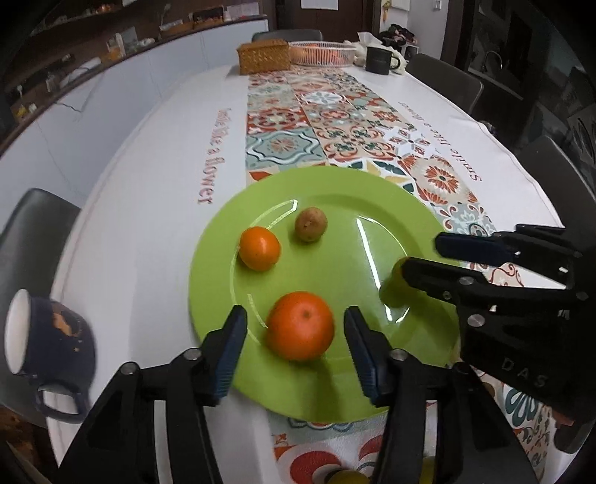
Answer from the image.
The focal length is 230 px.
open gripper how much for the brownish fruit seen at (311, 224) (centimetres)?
2.6 cm
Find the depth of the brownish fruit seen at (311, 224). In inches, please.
6.9 in
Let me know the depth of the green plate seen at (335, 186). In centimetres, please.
21.2 cm
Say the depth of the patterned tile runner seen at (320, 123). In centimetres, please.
31.7 cm
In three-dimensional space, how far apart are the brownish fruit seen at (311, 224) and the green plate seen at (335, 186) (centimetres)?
6.2 cm
